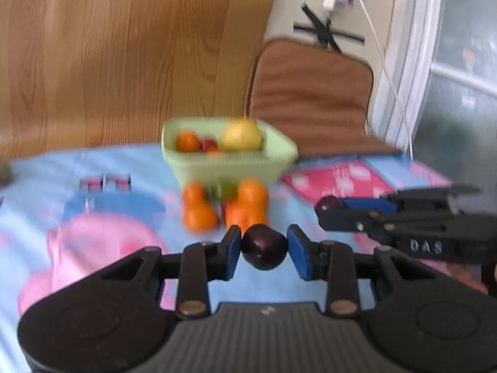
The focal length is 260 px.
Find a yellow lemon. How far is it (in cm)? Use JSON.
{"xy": [241, 137], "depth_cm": 38.2}
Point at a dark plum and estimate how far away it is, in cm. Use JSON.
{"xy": [263, 250], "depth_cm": 14.0}
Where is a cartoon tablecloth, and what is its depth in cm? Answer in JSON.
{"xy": [107, 210], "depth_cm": 24.3}
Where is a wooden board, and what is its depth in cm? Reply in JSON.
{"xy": [124, 39], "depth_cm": 35.3}
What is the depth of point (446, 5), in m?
0.446
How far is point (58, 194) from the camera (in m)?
0.244
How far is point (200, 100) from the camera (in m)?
0.493
